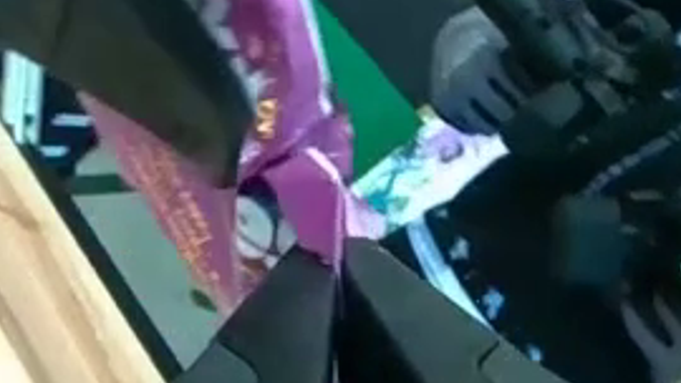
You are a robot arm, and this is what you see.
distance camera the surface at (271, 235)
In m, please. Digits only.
0.120
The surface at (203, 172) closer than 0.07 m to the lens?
no
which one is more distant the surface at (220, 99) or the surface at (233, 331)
surface at (220, 99)
